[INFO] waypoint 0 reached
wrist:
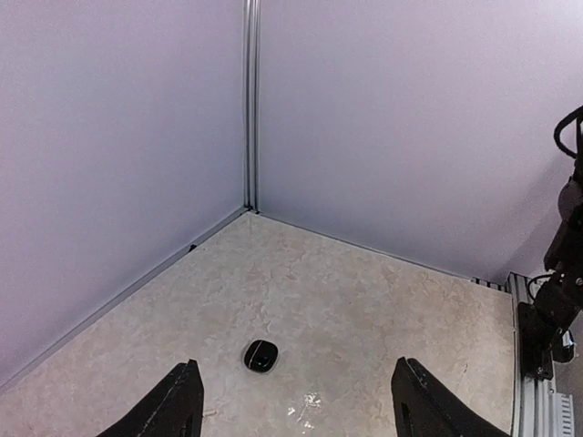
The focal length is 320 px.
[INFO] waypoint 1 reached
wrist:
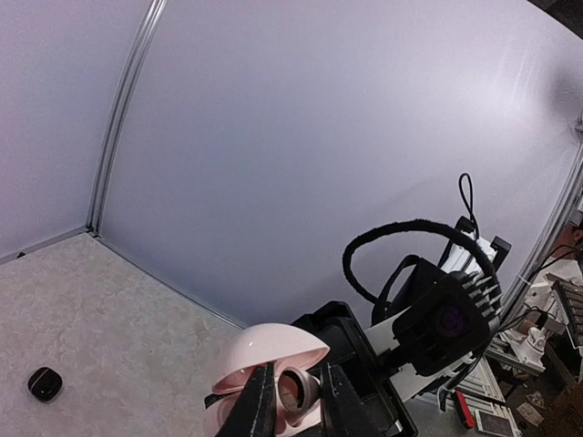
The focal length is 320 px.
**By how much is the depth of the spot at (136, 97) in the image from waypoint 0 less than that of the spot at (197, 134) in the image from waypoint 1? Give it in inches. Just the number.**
6.3

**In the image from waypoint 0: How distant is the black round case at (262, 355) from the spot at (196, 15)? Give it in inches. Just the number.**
25.6

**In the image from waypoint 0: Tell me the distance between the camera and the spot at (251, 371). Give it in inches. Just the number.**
17.5

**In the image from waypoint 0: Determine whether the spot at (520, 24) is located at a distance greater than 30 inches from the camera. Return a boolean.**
false

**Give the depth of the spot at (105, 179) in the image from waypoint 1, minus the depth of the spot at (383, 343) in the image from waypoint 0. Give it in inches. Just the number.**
9.6

